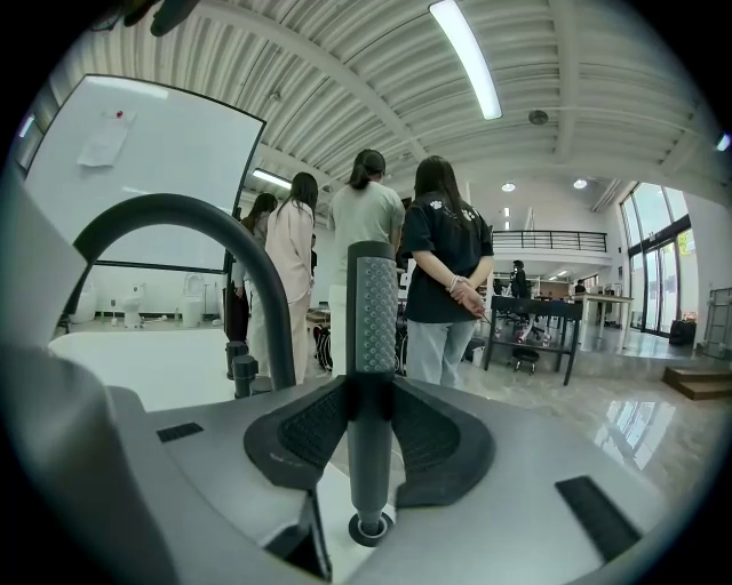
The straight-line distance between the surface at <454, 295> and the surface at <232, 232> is twenty-five inches.
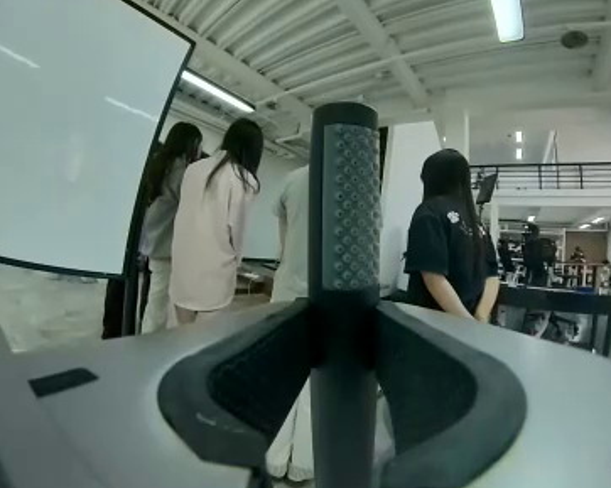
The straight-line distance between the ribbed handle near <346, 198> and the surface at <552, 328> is one hundred twenty inches.
